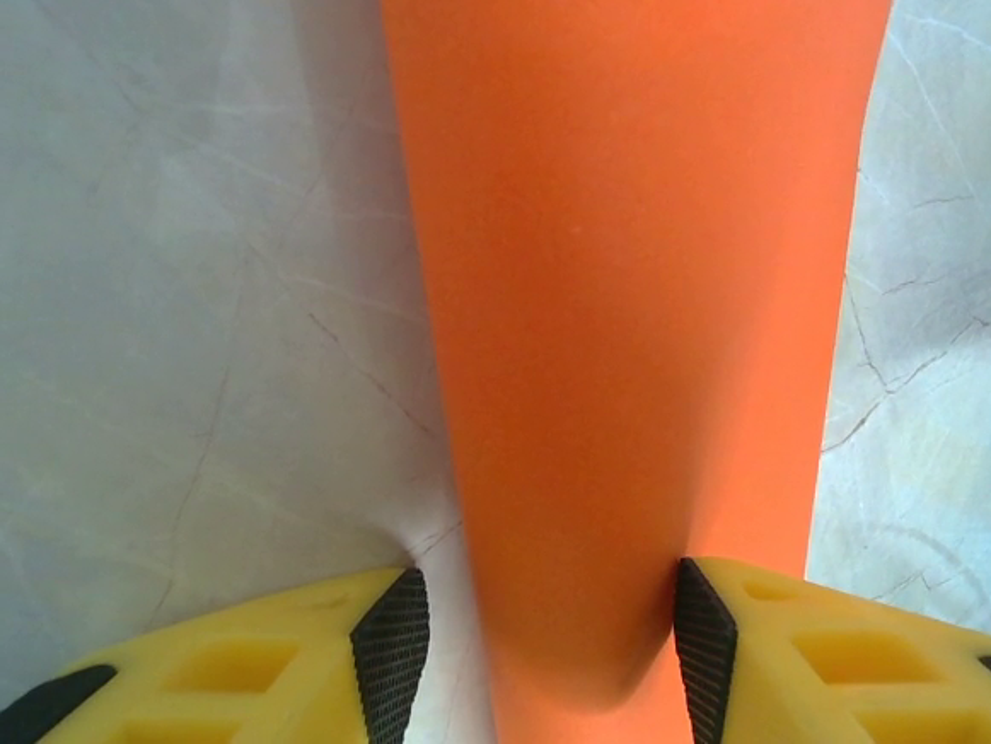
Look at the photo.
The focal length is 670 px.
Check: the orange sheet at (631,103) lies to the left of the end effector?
nope
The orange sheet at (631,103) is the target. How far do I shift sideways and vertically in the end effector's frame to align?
right: 1.0 cm, up: 6.3 cm
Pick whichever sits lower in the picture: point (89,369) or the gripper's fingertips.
the gripper's fingertips
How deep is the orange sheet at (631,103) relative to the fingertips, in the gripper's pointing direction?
1.1 cm
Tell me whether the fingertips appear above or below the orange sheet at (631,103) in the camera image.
below
